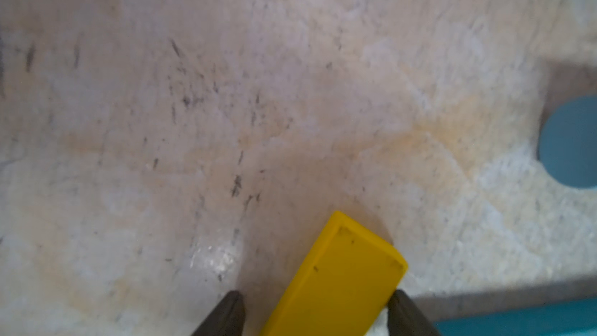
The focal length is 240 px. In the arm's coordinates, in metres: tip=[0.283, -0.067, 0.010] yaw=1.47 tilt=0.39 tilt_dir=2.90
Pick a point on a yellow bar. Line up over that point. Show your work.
Yellow bar: pixel (342, 273)
Going straight down, the gripper lands at: (314, 303)
Offset right in the picture ≈ 0.010 m
Offset up in the picture ≈ 0.015 m
Picture right, in the arm's axes = (cos(yaw), sin(yaw)) = (cos(1.47), sin(1.47)) = (0.101, 0.995)
Picture up, in the arm's axes = (-sin(yaw), cos(yaw)) = (-0.995, 0.101)
Move = offset right × picture right + offset up × picture up = 0.010 × (0.101, 0.995) + 0.015 × (-0.995, 0.101) = (-0.014, 0.011) m
Target = tip + move = (0.283, -0.067) + (-0.014, 0.011) = (0.269, -0.056) m
Distance to move = √((-0.014)² + 0.011²) = 0.018 m
Lined up to begin with (within 0.02 m)? 0.018 < 0.02, so yes
